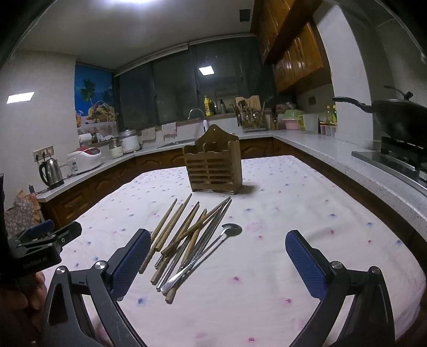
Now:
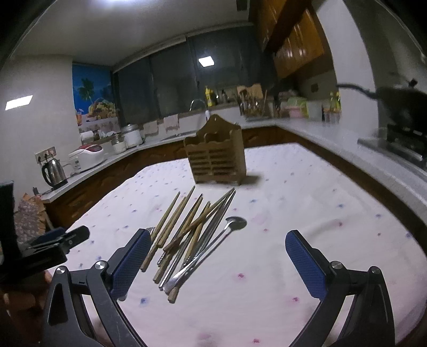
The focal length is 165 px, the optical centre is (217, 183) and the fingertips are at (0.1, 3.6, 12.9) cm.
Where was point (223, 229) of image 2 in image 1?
[219, 235]
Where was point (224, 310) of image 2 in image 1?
[220, 310]
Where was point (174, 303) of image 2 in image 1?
[171, 303]
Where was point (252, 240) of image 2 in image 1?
[247, 246]
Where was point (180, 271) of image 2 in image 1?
[177, 274]
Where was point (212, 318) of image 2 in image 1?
[208, 318]
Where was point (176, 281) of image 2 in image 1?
[173, 283]
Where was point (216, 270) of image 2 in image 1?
[213, 273]
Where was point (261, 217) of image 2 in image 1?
[256, 225]
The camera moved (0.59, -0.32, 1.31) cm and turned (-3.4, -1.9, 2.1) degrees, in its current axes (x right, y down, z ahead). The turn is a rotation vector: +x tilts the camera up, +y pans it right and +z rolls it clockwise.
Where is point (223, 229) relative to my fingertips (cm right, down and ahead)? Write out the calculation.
Same point in image 1: (219, 235)
Lens distortion: small
Corrected for the turn = (219, 235) rotated by (3.4, 1.9, -2.1) degrees = (226, 224)
Disparity in y = 224 − 229 = -5 px, too small to triangulate
Depth ≈ 26.7 cm
Right of the camera ≈ 1.1 cm
Down from the camera ≈ 7.8 cm
Offset = (right, down, depth) − fingertips = (1.1, 7.8, 26.7) − (0.1, 3.6, 12.9) = (1.0, 4.2, 13.8) cm
Would closing now pinch that exact spot? no
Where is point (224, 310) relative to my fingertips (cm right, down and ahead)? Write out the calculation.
Same point in image 1: (220, 310)
Lens distortion: significant, but it mostly cancels in the depth
Corrected for the turn = (220, 310) rotated by (3.4, 1.9, -2.1) degrees = (230, 295)
Disparity in y = 295 − 310 = -15 px
Pixels from centre = 295 − 183 = 112 px
Depth = (focal length × move down − pixels from centre × move ahead) ÷ disparity = (165 × (-0.32) − 112 × 1.31) ÷ (-15) = (-52.8 − 146.72) ÷ (-15) = -199.52 ÷ (-15) = 13.3 cm
Right of the camera ≈ 0.8 cm
Down from the camera ≈ 13.1 cm
Offset = (right, down, depth) − fingertips = (0.8, 13.1, 13.3) − (0.1, 3.6, 12.9) = (0.7, 9.5, 0.4) cm
Would closing now pinch that exact spot? no
